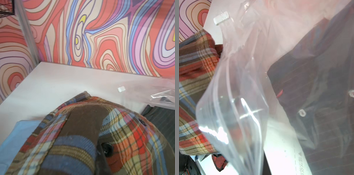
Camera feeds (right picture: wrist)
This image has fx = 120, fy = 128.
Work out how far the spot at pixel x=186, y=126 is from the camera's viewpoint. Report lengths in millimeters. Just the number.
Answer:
199
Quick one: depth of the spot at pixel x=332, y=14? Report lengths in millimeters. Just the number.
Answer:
241
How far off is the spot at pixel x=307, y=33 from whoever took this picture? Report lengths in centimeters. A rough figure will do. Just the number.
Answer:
26
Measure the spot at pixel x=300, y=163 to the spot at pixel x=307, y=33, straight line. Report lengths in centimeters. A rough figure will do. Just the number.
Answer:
24
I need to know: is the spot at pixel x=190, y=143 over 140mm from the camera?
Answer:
Yes
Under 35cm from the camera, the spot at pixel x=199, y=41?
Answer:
Yes
